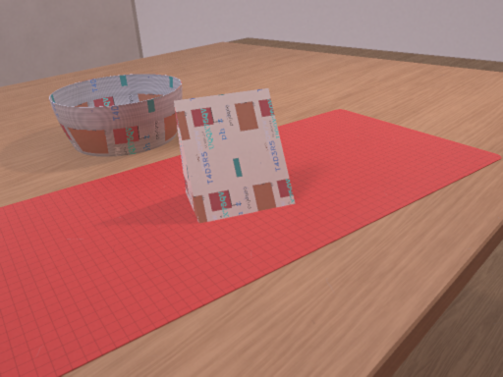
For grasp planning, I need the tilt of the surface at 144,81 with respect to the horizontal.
84 deg
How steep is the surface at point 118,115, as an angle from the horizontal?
84 deg
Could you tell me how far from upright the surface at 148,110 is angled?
6 deg
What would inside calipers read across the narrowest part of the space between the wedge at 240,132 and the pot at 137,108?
5.4 in
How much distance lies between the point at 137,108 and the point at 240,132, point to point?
7.2 in
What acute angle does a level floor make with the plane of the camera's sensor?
63 deg
